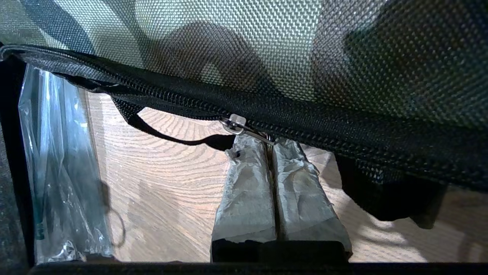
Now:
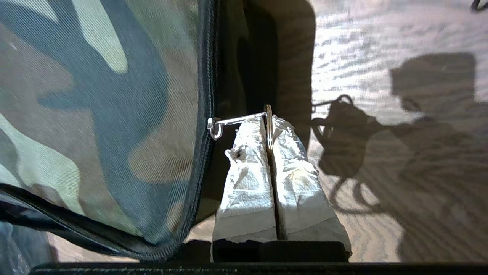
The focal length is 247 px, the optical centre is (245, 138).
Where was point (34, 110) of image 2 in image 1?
out of view
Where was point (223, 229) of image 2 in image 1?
on the gripper
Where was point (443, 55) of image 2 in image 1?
out of view
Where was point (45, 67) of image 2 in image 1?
out of view
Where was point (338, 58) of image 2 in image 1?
out of view
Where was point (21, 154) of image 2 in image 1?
out of view
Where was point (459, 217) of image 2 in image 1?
out of view
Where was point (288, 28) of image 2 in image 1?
out of view
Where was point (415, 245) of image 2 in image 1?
out of view
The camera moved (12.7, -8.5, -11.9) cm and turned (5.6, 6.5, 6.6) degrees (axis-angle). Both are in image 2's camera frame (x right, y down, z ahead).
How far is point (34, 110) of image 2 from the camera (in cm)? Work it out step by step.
Same point in image 1: out of view, so can't triangulate
Depth ≈ 16.4 cm
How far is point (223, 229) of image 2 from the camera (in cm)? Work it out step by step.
Same point in image 1: it moves with the camera, so can't triangulate
Depth ≈ 7.4 cm
